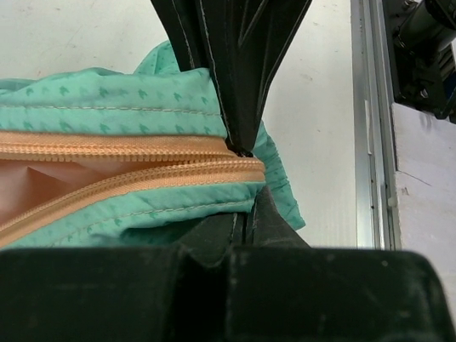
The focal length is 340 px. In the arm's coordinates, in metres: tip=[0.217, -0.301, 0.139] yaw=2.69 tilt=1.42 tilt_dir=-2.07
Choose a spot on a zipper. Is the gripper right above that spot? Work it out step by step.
Zipper: pixel (237, 168)
Where the gripper would land: (212, 256)
Gap right in the picture ≈ -0.015 m (measured parallel to the ground, though from here the point appears right of the landing spot)
Gap up in the picture ≈ -0.012 m (measured parallel to the ground, though from here the point appears above the landing spot)
Picture right, in the arm's axes = (cos(yaw), sin(yaw)) = (cos(2.69), sin(2.69)) = (-0.900, 0.436)
Picture up, in the arm's axes = (-sin(yaw), cos(yaw)) = (-0.436, -0.900)
Move = gap right · picture right + gap up · picture up = -0.015 · (-0.900, 0.436) + (-0.012) · (-0.436, -0.900) = (0.019, 0.004) m
Target = tip + move = (0.217, -0.301) + (0.019, 0.004) = (0.236, -0.297) m
Distance to move = √(0.019² + 0.004²) = 0.019 m
Lined up (within 0.02 m)? 0.019 < 0.02, so yes
